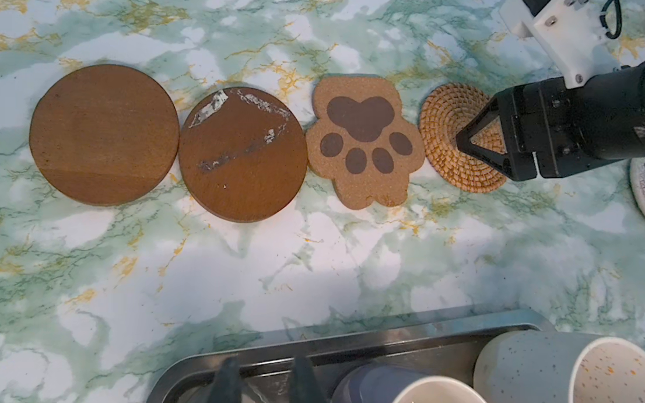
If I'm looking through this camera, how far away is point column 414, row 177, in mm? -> about 385 mm
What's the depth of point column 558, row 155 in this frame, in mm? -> about 305 mm
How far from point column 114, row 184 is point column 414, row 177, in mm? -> about 264 mm
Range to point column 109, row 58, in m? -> about 0.301 m
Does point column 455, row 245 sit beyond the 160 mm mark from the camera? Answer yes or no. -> yes
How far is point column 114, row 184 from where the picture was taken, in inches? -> about 10.9 in
